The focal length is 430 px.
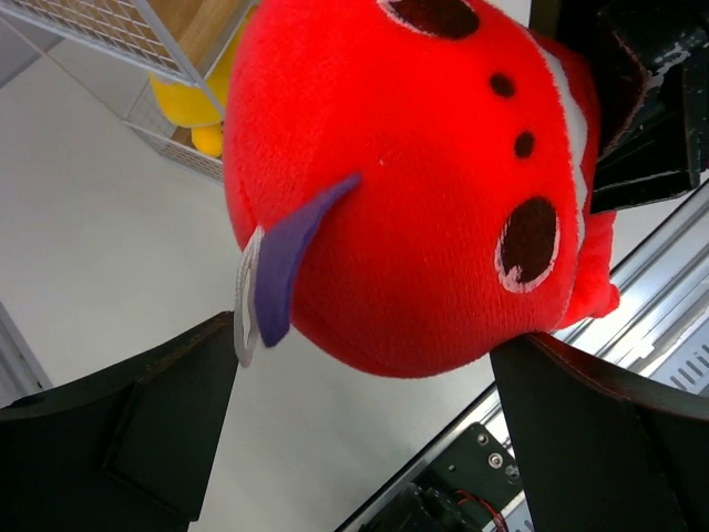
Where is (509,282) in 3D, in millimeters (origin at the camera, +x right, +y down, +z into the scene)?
(36, 4, 105)

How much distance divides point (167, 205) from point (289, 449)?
0.312m

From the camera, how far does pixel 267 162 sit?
0.097 metres

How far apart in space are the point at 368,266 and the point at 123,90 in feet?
1.966

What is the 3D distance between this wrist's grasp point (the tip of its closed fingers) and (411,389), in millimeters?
311

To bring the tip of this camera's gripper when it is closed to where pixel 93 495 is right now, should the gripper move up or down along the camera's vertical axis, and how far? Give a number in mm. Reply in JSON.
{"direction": "down", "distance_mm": 19}

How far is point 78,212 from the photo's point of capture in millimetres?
524

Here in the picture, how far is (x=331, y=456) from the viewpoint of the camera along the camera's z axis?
0.431 meters

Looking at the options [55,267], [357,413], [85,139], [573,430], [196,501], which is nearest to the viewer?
[573,430]

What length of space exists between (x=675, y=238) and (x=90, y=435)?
0.528m

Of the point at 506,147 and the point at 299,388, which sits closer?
the point at 506,147

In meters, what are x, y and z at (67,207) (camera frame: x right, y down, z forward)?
(-0.361, -0.072, 0.527)

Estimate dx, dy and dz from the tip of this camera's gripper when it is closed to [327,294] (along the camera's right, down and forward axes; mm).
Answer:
(-9, -13, -47)

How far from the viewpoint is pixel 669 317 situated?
1.396 feet

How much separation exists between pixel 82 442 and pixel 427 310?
0.071m

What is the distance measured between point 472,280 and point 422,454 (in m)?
0.371

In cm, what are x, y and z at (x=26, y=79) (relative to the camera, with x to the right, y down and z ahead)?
(-45.1, -25.3, 57.7)

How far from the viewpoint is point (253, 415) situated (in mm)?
448

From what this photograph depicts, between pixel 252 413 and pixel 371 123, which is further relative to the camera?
pixel 252 413

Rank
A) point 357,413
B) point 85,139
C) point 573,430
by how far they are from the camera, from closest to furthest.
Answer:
point 573,430 → point 357,413 → point 85,139

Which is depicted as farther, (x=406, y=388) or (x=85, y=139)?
(x=85, y=139)

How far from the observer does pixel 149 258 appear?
50.0 centimetres

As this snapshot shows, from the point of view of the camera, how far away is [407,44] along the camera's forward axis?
9.3cm

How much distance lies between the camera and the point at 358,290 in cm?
10.1

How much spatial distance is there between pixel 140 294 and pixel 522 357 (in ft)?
1.565

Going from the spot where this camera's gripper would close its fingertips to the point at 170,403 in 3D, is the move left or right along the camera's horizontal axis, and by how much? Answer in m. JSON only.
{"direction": "left", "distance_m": 0.044}

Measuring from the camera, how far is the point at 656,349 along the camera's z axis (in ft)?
1.377
